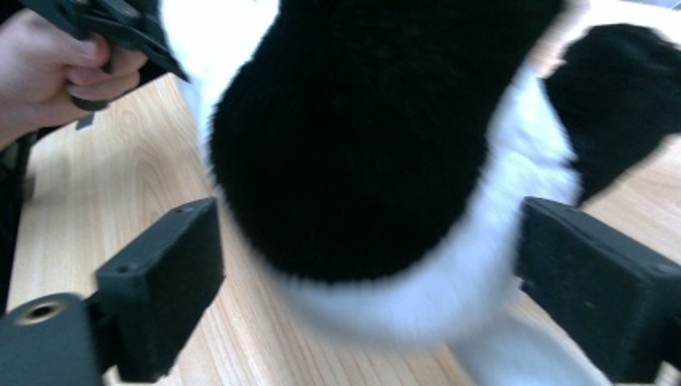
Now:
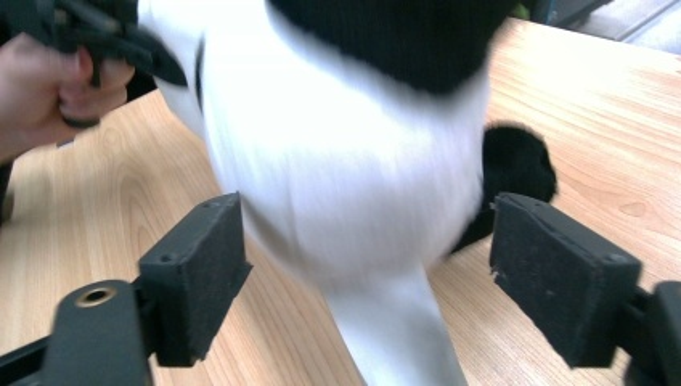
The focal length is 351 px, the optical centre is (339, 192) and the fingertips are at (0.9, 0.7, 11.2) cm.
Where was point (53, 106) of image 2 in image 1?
[61, 86]
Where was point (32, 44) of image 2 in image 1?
[45, 23]
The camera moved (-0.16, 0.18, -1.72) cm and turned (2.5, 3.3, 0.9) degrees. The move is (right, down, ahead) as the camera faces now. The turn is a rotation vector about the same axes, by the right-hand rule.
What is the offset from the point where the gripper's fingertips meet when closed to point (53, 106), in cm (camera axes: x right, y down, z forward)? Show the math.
Match in image 1: (61, 86)
Lens distortion: small
Corrected for the turn = (61, 86) rotated by (-2.5, -3.3, -0.9) degrees = (29, 102)
Shift in x = 29 - 53 = -24 px
Pixels from centre = 29 - 339 = -310 px
Depth = (focal length * move right - pixels from centre * move ahead) / shift = (351 * (-0.16) - (-310) * (-1.72)) / (-24) = (-56.16 - 533.2) / (-24) = -589.36 / (-24) = 24.6 cm
Right of the camera: about -20.3 cm
Down from the camera: about -6.1 cm
Offset = (right, down, depth) - fingertips = (-20.3, -6.1, 24.6) - (0.9, 0.7, 11.2) = (-21.2, -6.8, 13.4) cm
Would the fingertips close on that exact spot? no
